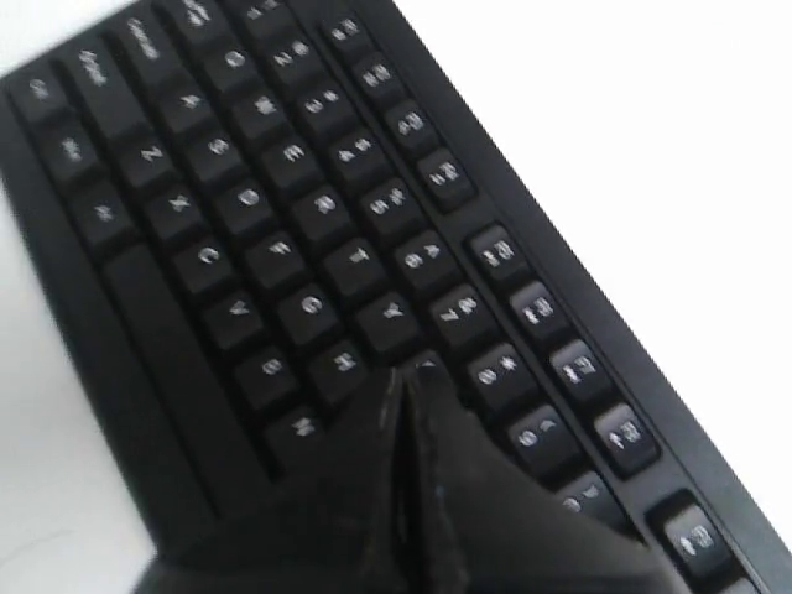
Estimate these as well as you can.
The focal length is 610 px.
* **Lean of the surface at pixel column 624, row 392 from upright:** 80°
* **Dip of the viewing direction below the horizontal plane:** 79°
